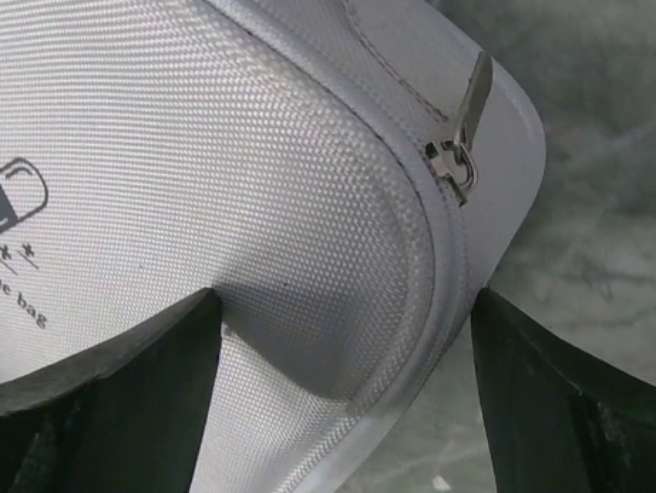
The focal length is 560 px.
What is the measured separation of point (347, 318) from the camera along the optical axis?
0.420 feet

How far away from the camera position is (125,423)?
0.302 feet

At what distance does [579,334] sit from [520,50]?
101 mm

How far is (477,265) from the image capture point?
0.136 m

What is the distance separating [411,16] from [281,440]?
4.65 inches

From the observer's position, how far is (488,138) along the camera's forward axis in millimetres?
141

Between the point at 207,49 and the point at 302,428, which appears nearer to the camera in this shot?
the point at 207,49

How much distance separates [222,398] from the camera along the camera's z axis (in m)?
0.160

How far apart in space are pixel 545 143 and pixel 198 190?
107 mm

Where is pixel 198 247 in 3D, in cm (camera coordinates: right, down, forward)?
(-3.2, 0.0, 14.3)

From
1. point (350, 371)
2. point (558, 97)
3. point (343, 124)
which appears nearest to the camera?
point (343, 124)

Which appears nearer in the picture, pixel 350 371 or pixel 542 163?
pixel 350 371

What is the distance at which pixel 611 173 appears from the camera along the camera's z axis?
164 mm

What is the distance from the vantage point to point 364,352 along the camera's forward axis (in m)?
0.129

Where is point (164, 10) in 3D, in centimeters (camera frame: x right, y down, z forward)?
(-3.5, -5.1, 12.2)

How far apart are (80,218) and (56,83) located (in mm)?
37

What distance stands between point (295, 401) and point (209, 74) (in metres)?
0.082

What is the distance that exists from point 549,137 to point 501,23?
3.8 centimetres

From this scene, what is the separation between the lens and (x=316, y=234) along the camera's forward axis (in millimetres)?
124

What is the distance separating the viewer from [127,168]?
5.71 inches

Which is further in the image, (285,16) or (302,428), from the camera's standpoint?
(302,428)

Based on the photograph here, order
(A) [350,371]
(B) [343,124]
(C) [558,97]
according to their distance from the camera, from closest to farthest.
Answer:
(B) [343,124]
(A) [350,371]
(C) [558,97]

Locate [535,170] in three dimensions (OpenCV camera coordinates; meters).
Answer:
(0.062, -0.023, 0.162)
